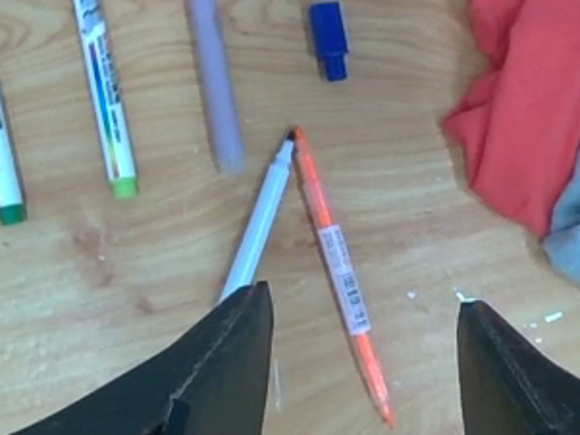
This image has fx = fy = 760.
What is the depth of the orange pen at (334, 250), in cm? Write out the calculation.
Actual size ~ 13.7 cm
Opposite edges: (295, 130), (391, 426)
Size in pixels = sqrt((391 - 295)**2 + (426 - 130)**2) = 311 px
Depth = focal length * actual size / size in pixels = 760 * 13.7 / 311 = 33.5 cm
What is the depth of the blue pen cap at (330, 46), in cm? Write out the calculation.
Actual size ~ 3.3 cm
Opposite edges: (322, 3), (337, 79)
Size in pixels = sqrt((337 - 322)**2 + (79 - 3)**2) = 77 px
Depth = focal length * actual size / size in pixels = 760 * 3.3 / 77 = 32.6 cm
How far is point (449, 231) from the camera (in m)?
0.344
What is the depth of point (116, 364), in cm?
31.3
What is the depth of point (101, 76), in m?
0.305
